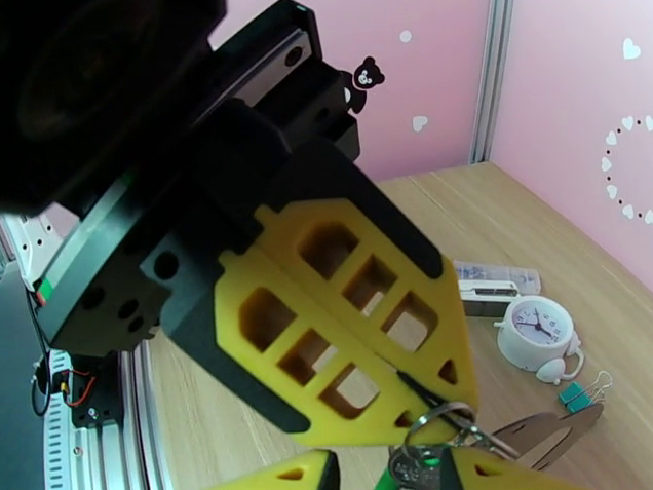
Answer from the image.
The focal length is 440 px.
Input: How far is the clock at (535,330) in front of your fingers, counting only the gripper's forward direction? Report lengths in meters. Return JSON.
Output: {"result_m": 0.328}
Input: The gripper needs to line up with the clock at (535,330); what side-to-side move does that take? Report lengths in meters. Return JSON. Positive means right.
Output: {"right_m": 0.173}
